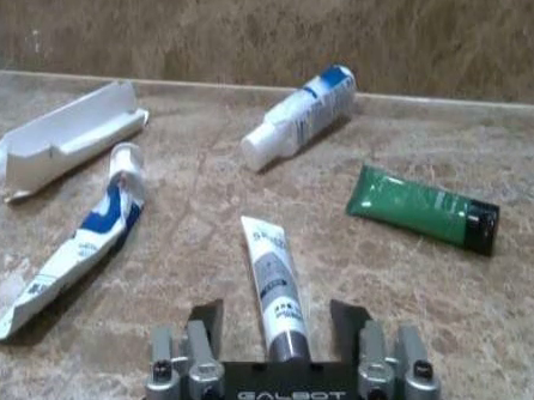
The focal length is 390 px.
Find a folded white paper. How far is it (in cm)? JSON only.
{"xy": [65, 137], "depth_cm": 38.0}
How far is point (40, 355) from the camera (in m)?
0.231
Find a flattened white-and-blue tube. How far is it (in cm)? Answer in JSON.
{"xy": [76, 250], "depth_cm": 27.9}
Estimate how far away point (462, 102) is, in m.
0.420
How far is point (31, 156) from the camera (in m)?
0.340
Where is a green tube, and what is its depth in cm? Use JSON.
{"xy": [419, 210], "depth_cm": 27.0}
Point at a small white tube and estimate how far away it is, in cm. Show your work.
Position in the image: (271, 277)
Edge pixels: (256, 291), (295, 284)
Size in the image = sqrt((295 - 256)**2 + (291 - 284)**2) = 40 px
Actual size ~ 2.3 cm
Distance = focal length * actual size / size in the image = 390 * 2.3 / 40 = 22.4 cm
